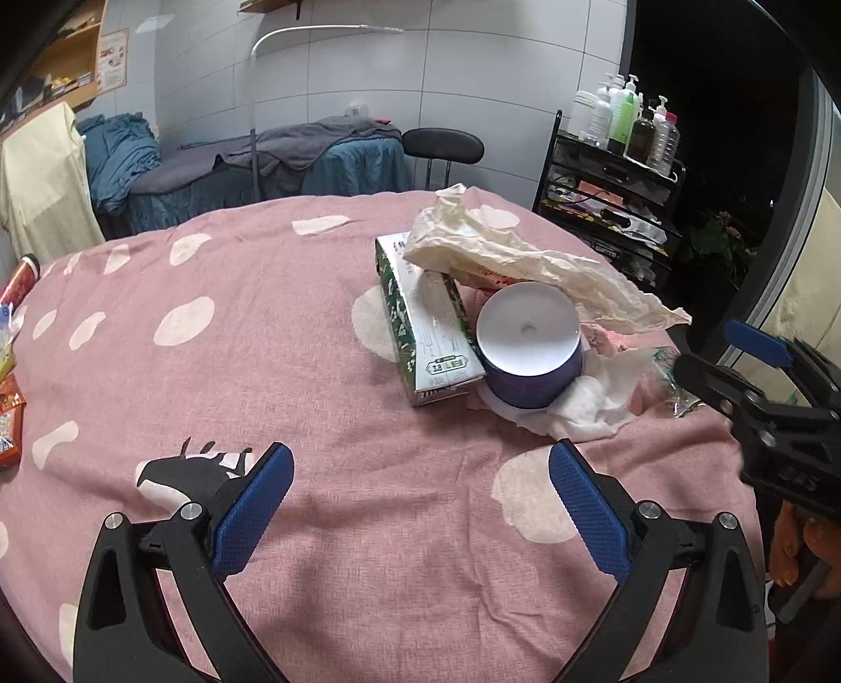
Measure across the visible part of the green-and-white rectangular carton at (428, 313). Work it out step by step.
True size ~ 5.0 cm
Edge pixels: (388, 324), (462, 304)
Size in pixels = sqrt((462 - 388)**2 + (324 - 304)**2) = 77 px
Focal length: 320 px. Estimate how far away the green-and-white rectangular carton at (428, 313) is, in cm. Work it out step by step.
Distance = focal length * true size / size in pixels = 320 * 5.0 / 77 = 20.8 cm
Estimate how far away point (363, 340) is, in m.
0.232
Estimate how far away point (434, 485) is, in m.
0.148
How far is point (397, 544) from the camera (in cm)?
12.3
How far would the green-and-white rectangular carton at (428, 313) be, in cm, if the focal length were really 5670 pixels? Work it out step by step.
Distance = focal length * true size / size in pixels = 5670 * 5.0 / 77 = 368.2 cm
